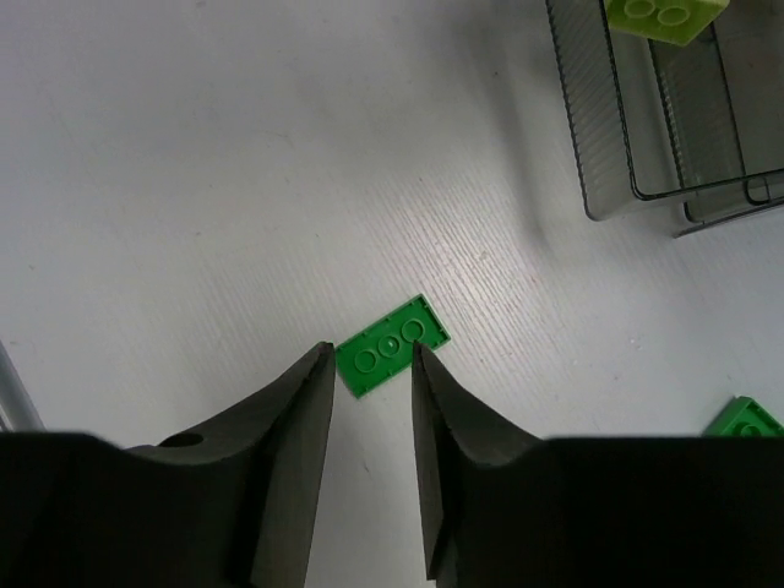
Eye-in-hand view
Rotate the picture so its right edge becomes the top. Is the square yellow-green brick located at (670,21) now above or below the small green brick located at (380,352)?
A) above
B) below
A) above
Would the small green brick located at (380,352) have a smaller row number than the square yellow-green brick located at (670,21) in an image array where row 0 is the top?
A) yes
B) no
B) no
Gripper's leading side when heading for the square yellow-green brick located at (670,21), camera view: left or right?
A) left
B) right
B) right
